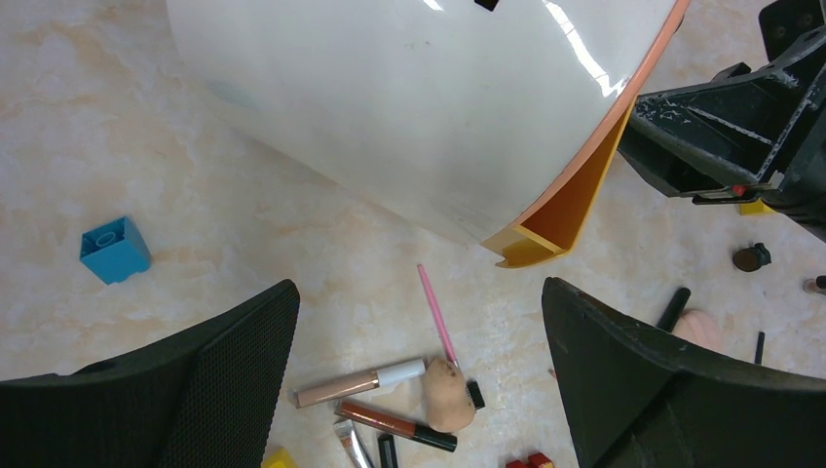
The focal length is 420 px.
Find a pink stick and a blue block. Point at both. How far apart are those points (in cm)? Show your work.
Pink stick: at (423, 275), depth ≈ 36.4 cm
Blue block: at (116, 257), depth ≈ 29.2 cm
Gap in the image plane ≈ 21.7 cm
Depth gap = 36.4 - 29.2 = 7.2 cm
Straight-line distance = sqrt(gap in the image plane^2 + depth gap^2) = sqrt(21.7^2 + 7.2^2) = 22.9 cm
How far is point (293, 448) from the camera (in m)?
0.327
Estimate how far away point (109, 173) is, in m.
0.320
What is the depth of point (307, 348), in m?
0.337
